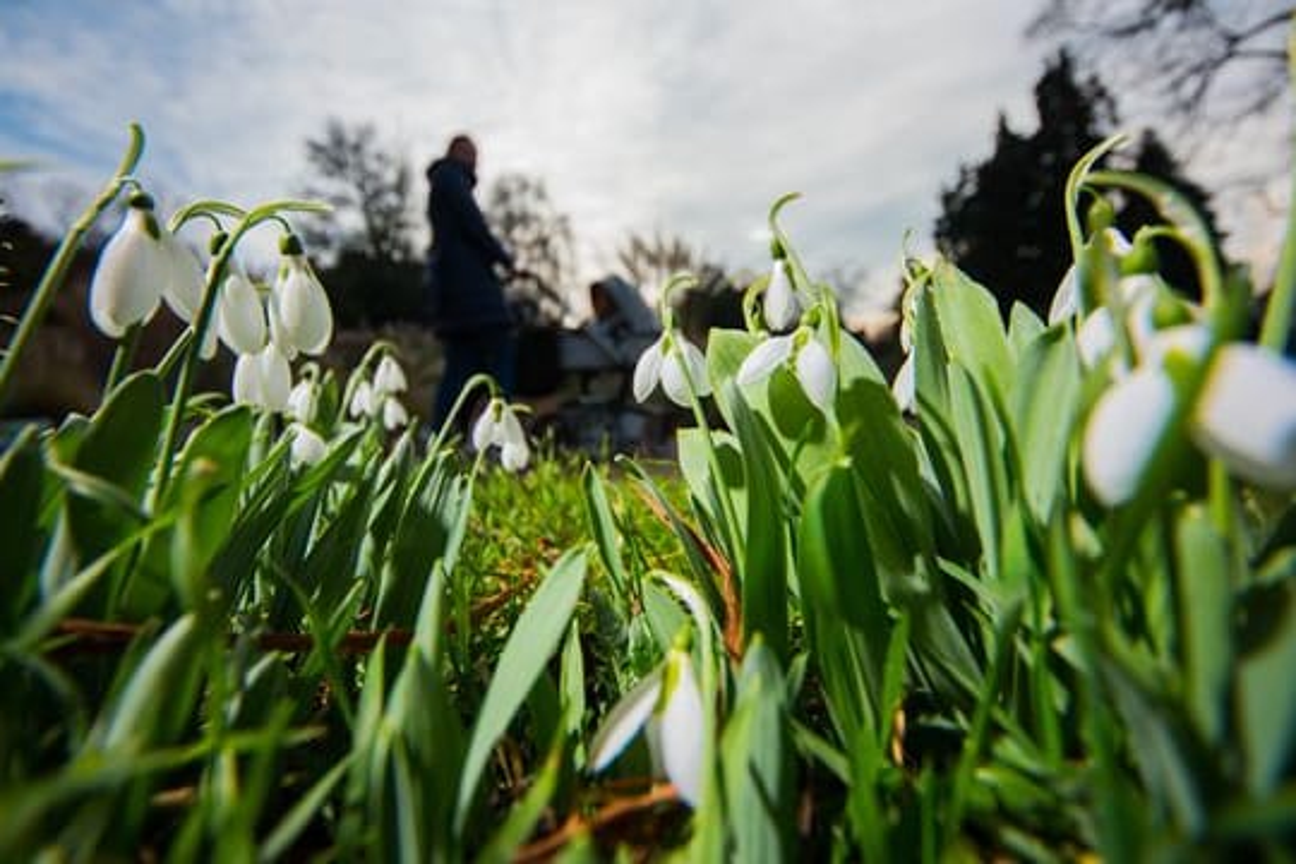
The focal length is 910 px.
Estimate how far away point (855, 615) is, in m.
0.17
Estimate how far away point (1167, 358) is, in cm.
11.9
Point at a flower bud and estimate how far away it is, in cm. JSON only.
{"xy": [128, 274], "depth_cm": 18.8}
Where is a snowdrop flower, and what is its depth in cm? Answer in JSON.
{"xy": [663, 723], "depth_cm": 14.4}
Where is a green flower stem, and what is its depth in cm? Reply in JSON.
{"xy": [202, 332], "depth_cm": 18.4}
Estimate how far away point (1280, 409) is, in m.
0.11
